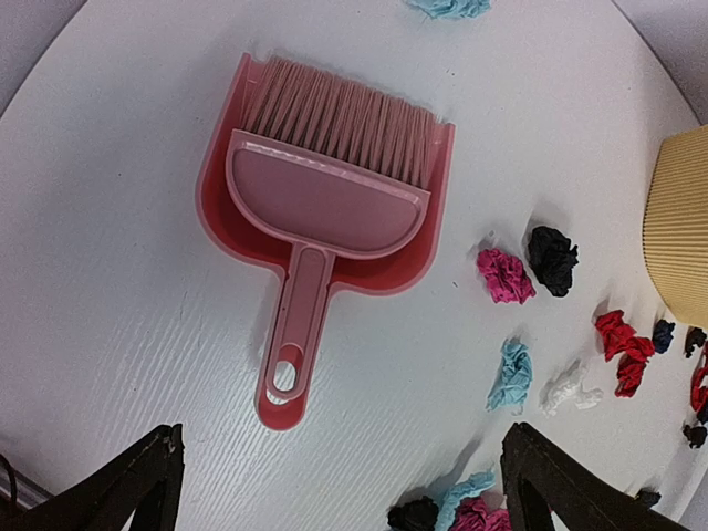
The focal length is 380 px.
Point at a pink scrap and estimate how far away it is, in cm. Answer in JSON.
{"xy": [510, 284], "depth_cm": 24.0}
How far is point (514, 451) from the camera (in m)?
0.086
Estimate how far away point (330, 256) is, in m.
0.200
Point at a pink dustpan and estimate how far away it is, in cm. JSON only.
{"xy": [321, 204], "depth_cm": 20.8}
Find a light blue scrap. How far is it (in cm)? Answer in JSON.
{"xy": [510, 389], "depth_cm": 24.7}
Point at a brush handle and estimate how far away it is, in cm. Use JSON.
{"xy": [305, 288], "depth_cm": 19.3}
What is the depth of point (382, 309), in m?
0.238
